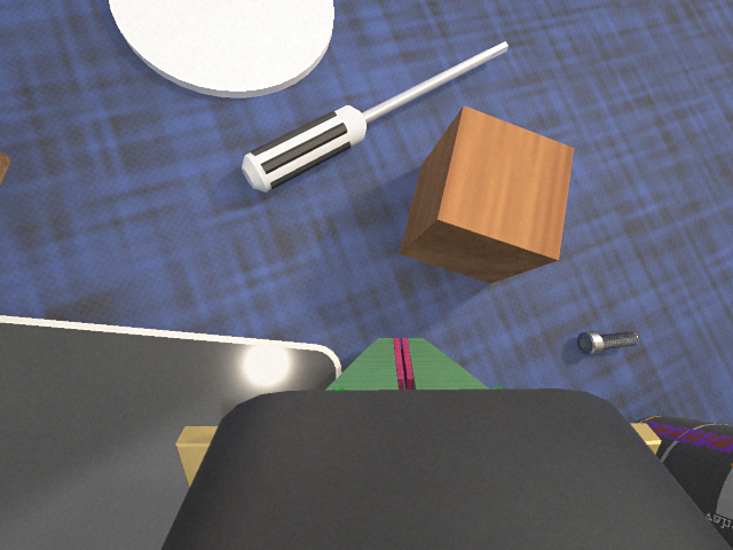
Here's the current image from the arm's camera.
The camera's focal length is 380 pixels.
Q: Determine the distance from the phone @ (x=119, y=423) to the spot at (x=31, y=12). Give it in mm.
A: Approximately 150 mm.
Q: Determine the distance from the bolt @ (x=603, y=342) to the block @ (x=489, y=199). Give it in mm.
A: Approximately 83 mm.
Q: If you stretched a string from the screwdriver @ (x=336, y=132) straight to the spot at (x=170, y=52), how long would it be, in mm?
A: Approximately 70 mm.
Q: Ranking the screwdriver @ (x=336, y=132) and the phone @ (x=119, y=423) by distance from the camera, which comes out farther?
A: The screwdriver.
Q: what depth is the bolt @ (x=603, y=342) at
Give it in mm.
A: Approximately 149 mm.
